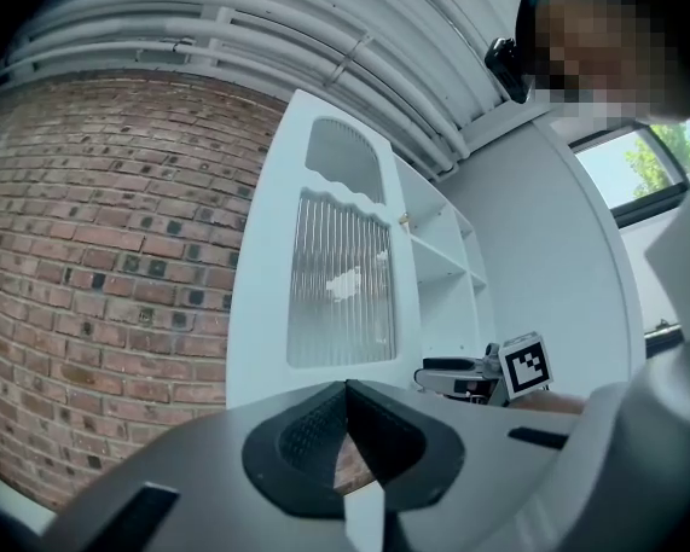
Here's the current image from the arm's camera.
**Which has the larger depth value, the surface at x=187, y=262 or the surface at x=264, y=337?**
It's the surface at x=187, y=262.

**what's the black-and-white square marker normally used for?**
It's normally used so a camera can identify and track the position and orientation of whatever it's attached to.

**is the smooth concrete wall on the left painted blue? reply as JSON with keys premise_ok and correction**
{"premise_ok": false, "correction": "The wall on the left is reddish brick, not smooth blue concrete."}

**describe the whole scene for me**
A wide-angle view from a gripper, with its dark jaws at the bottom, facing a white cabinet with a ribbed glass panel and open shelving. There's a brick wall on the left, pale pipes or beams overhead, and a window with greenery on the right. A person with a pixelated face is at the top right, and a second device with a black-and-white square marker sits near the shelves.

